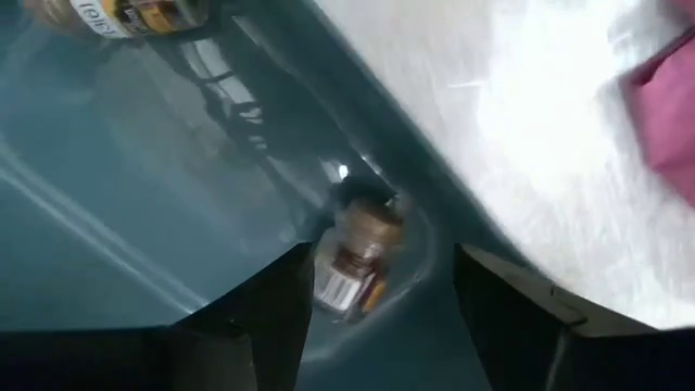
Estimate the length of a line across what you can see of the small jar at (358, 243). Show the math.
True size ≈ 6.6 cm
Edges: (337, 312), (372, 202)
Size in the image = √((372 - 337)² + (312 - 202)²) = 115 px
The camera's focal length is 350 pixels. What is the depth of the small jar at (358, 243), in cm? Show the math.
Depth = focal length · true size / size in the image = 350 · 6.6 / 115 = 20.1 cm
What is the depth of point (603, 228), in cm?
23.0
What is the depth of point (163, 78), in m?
0.172
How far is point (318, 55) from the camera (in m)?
0.176
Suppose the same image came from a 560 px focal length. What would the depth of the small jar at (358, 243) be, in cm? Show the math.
Depth = focal length · true size / size in the image = 560 · 6.6 / 115 = 32.1 cm
